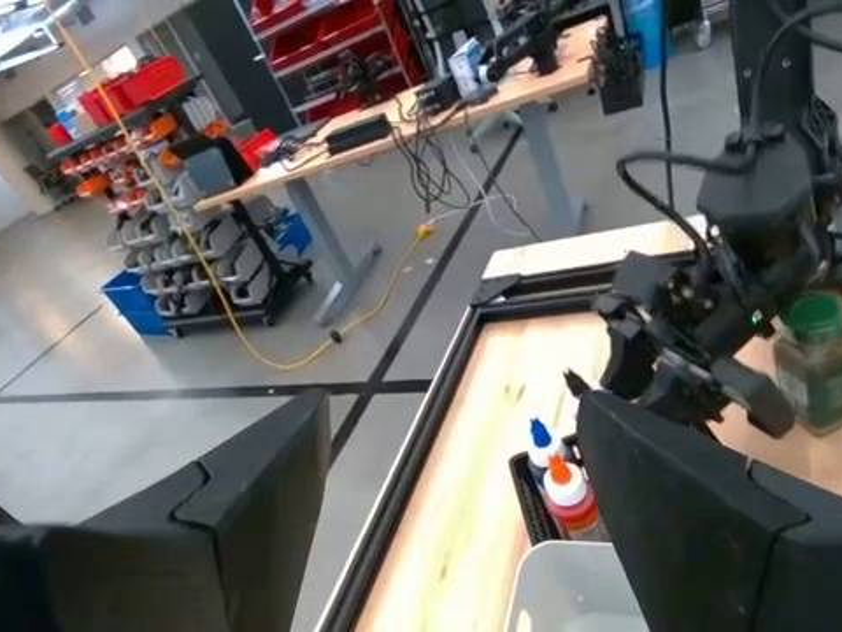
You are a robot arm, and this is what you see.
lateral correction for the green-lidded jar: 29cm right
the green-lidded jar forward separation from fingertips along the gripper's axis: 28cm
